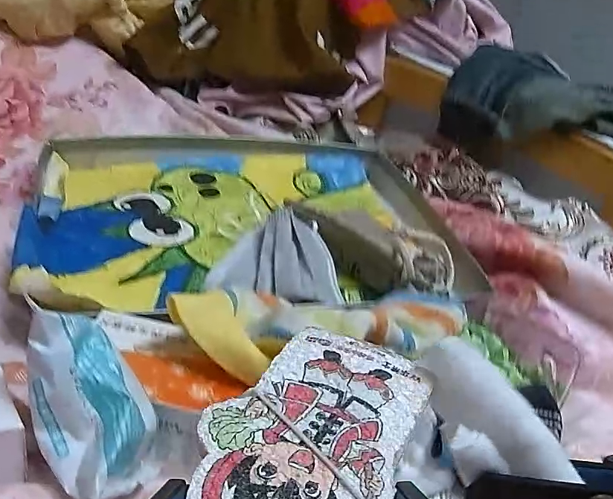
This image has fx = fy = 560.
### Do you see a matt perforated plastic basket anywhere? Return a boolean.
false

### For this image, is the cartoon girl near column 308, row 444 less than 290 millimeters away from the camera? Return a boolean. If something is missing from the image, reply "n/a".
true

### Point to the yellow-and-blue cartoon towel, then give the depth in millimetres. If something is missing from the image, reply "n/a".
column 137, row 220, 463 millimeters

